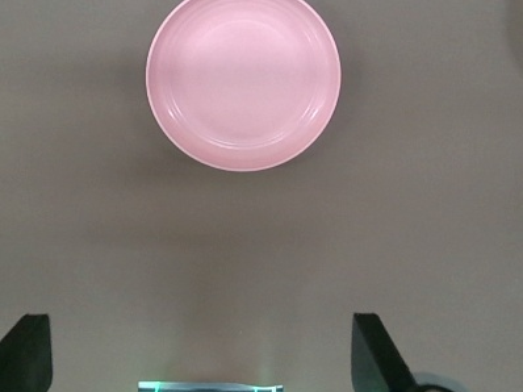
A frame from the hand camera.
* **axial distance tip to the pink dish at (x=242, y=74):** 15in.
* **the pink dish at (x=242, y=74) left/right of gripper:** Right.
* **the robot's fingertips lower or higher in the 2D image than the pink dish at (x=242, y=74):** Lower.
